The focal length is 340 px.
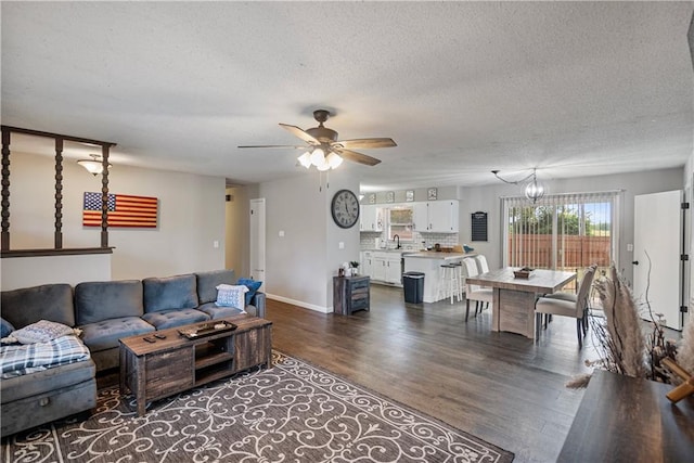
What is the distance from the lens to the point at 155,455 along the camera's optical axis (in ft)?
6.98

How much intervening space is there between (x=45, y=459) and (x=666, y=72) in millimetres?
4554

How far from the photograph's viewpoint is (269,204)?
6.92m

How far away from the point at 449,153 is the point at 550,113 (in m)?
1.57

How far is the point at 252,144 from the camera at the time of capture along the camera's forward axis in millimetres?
3971

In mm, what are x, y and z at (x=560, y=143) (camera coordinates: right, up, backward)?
(2411, 994, -3812)

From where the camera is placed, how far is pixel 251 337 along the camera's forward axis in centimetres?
328

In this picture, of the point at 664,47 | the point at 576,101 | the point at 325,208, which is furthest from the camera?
the point at 325,208

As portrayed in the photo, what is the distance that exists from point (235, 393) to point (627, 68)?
12.1 feet

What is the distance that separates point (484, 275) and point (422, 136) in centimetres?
255

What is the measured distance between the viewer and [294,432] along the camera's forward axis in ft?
7.80

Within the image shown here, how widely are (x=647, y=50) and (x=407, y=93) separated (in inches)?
53.6

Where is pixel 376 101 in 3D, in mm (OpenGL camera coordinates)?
(230, 1005, -2602)

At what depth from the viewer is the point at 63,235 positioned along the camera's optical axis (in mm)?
4848

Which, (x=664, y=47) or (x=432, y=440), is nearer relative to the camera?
(x=664, y=47)

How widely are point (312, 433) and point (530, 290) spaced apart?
320 cm

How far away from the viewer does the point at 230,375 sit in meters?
3.18

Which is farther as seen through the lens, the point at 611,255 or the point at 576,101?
the point at 611,255

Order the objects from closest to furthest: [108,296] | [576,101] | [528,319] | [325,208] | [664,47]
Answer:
1. [664,47]
2. [576,101]
3. [108,296]
4. [528,319]
5. [325,208]

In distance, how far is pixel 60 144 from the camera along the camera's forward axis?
359 cm

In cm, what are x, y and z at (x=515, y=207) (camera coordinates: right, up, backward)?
(356, 50, -712)

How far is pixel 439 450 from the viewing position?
7.13 ft

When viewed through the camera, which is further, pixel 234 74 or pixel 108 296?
pixel 108 296
